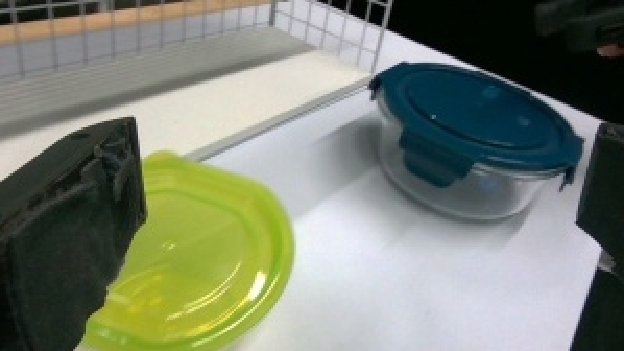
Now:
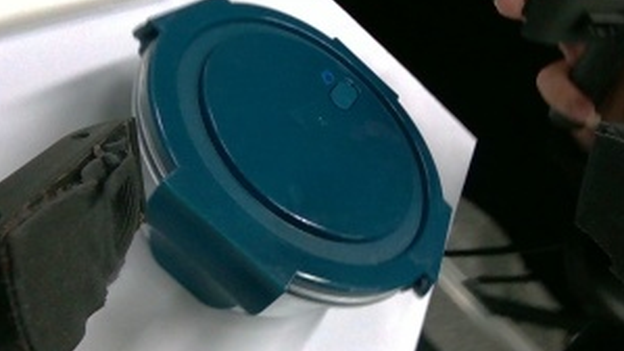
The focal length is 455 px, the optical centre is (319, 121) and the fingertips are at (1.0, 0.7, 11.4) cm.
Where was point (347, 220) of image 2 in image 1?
[510, 139]
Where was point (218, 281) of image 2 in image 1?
[439, 166]
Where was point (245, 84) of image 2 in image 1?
[432, 92]
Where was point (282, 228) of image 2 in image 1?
[473, 142]
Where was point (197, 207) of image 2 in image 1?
[426, 134]
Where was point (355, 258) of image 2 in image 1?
[519, 153]
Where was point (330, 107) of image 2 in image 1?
[483, 98]
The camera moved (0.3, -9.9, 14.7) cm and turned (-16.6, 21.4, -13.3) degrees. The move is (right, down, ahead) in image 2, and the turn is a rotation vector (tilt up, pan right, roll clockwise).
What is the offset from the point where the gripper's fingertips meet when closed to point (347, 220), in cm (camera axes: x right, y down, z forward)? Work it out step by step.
Same point in image 1: (510, 139)
Lens distortion: small
Corrected for the turn = (510, 139) rotated by (16.6, -21.4, 13.3) degrees = (339, 31)
Disparity in y = 31 − 220 = -189 px
Pixels from centre = 31 − 121 = -90 px
Depth = (focal length × move down − pixels from centre × move ahead) ÷ disparity = (455 × (-9.9) − (-90) × 14.7) ÷ (-189) = (-4504.5 − (-1323)) ÷ (-189) = -3181.5 ÷ (-189) = 16.8 cm
Right of the camera = (x − centre x) × depth ÷ focal length = (347 − 319) × 16.8 ÷ 455 = 1.0 cm
Down from the camera = (y − centre y) × depth ÷ focal length = (220 − 121) × 16.8 ÷ 455 = 3.7 cm
From the fingertips = (right, down, depth) − fingertips = (1.0, 3.7, 16.8) − (1.0, 0.7, 11.4) = (0.0, 3.0, 5.4) cm
Would the fingertips close on that exact spot? no
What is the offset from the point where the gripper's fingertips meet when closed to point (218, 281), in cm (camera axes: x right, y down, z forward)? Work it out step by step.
Same point in image 1: (439, 166)
Lens distortion: small
Corrected for the turn = (439, 166) rotated by (16.6, -21.4, 13.3) degrees = (269, 39)
Disparity in y = 39 − 281 = -242 px
Pixels from centre = 39 − 121 = -82 px
Depth = (focal length × move down − pixels from centre × move ahead) ÷ disparity = (455 × (-9.9) − (-82) × 14.7) ÷ (-242) = (-4504.5 − (-1205.4)) ÷ (-242) = -3299.1 ÷ (-242) = 13.6 cm
Right of the camera = (x − centre x) × depth ÷ focal length = (218 − 319) × 13.6 ÷ 455 = -3.0 cm
Down from the camera = (y − centre y) × depth ÷ focal length = (281 − 121) × 13.6 ÷ 455 = 4.8 cm
From the fingertips = (right, down, depth) − fingertips = (-3.0, 4.8, 13.6) − (1.0, 0.7, 11.4) = (-4.0, 4.1, 2.2) cm
Would the fingertips close on that exact spot? no
